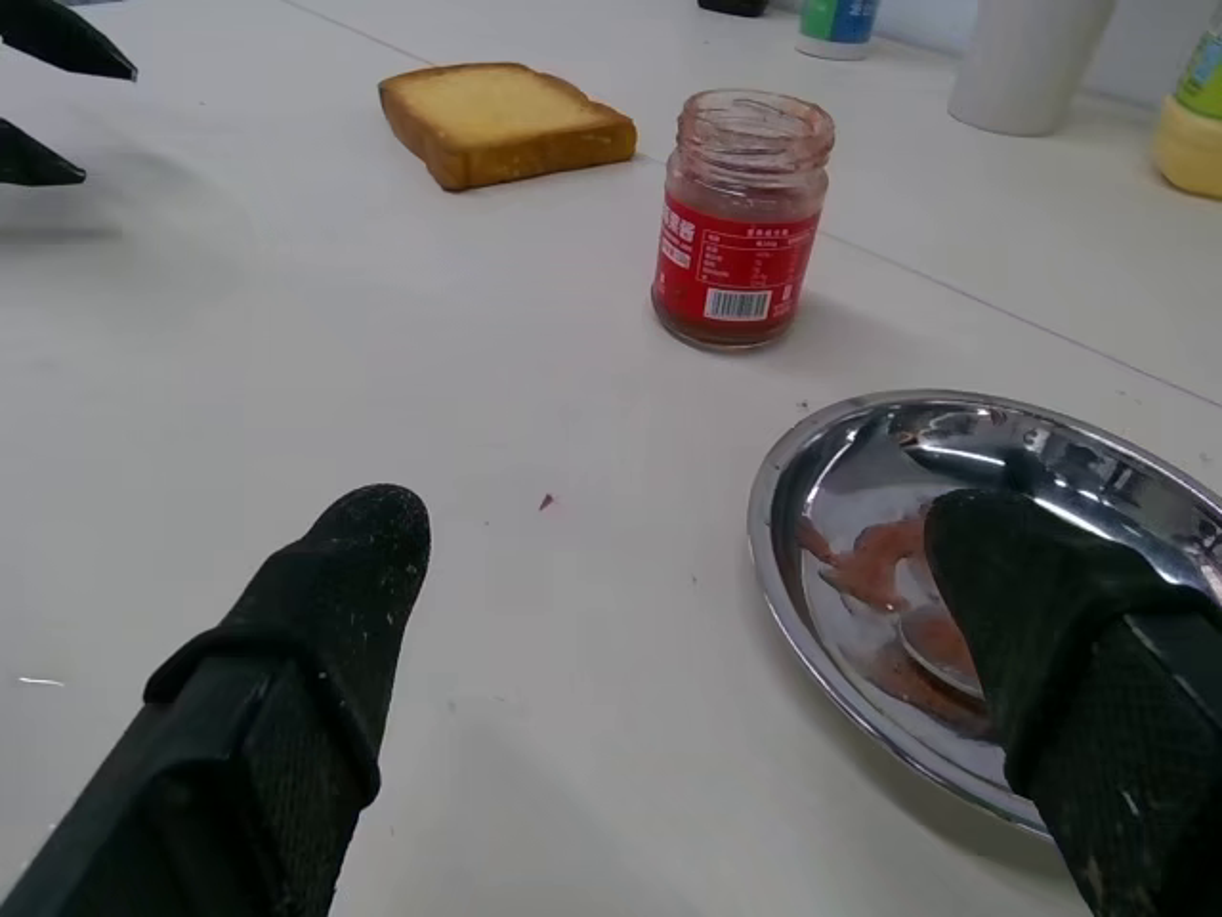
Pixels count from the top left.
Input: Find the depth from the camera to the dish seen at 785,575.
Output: 19.0 cm
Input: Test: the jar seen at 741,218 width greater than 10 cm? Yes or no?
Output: no
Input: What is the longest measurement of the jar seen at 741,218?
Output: 9.2 cm
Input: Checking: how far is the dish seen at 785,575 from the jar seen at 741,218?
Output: 13.4 cm
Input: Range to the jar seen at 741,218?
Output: 26.1 cm
